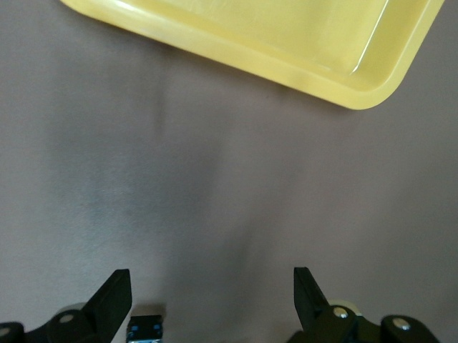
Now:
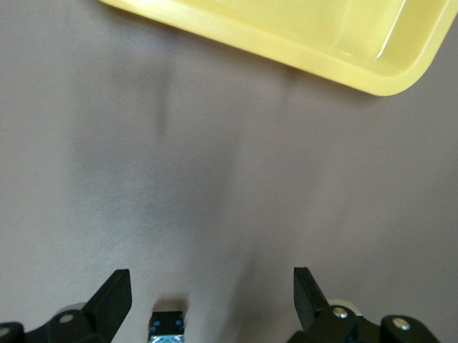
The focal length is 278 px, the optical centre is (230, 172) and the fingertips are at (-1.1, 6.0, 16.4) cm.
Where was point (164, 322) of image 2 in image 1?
[141, 327]
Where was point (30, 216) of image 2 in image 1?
[3, 222]
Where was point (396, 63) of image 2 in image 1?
[370, 79]
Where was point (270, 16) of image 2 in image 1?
[253, 30]
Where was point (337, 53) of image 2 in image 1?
[316, 68]
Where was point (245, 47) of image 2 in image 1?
[235, 64]
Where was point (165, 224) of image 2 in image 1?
[144, 231]
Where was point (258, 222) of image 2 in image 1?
[242, 225]
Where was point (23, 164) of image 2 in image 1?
out of view
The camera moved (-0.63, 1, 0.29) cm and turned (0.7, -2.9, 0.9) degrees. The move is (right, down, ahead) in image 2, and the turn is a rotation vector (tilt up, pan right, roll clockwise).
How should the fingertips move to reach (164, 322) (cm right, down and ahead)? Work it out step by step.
In image 1: (141, 327)
Lens distortion: small
Corrected for the turn = (141, 327) rotated by (-0.7, 2.9, -0.9) degrees = (158, 330)
Disparity in y = 330 - 322 = 8 px, too small to triangulate
Estimated depth ≈ 28.4 cm
Right of the camera ≈ -6.9 cm
Down from the camera ≈ 15.5 cm
From the fingertips = (right, down, depth) - fingertips = (-6.9, 15.5, 28.4) - (-1.1, 6.0, 16.4) = (-5.8, 9.5, 12.0) cm
If I closed now, would that point be between the fingertips? no
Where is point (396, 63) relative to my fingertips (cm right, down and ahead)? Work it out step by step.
In image 1: (370, 79)
Lens distortion: small, but there's too little parallax to triangulate reliably
Estimated depth ≈ 21.7 cm
Right of the camera ≈ 13.1 cm
Down from the camera ≈ -8.7 cm
From the fingertips = (right, down, depth) - fingertips = (13.1, -8.7, 21.7) - (-1.1, 6.0, 16.4) = (14.2, -14.7, 5.3) cm
If I closed now, would that point be between the fingertips? no
